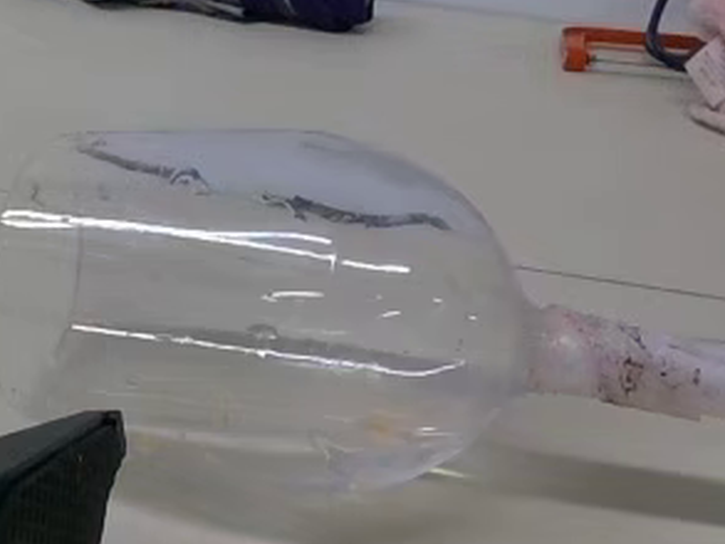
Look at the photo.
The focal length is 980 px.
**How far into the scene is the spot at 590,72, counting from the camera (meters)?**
0.522

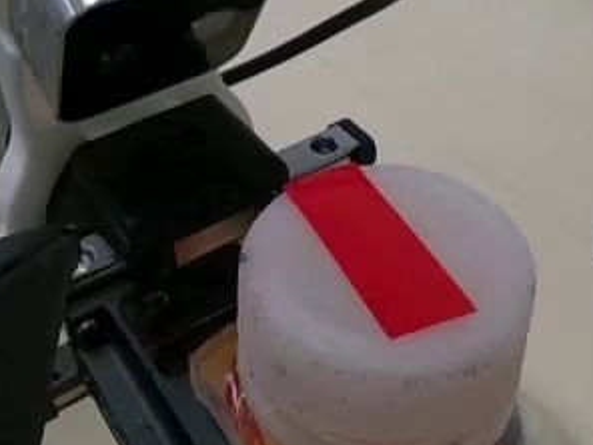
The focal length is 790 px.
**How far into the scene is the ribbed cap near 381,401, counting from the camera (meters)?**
0.095

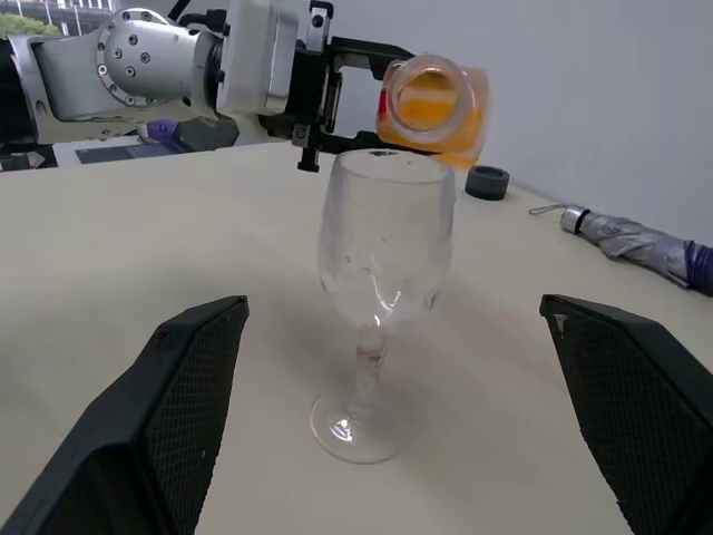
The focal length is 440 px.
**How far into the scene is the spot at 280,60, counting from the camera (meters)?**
0.199

